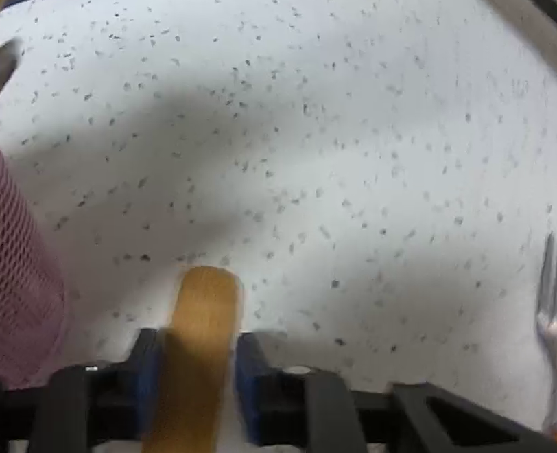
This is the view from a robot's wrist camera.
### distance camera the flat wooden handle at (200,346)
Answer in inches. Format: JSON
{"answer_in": 5.8}

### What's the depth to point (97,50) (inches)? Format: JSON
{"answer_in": 9.1}

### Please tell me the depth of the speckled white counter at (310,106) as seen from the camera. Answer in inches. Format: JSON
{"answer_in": 9.1}

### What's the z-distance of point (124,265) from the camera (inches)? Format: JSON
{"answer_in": 7.2}

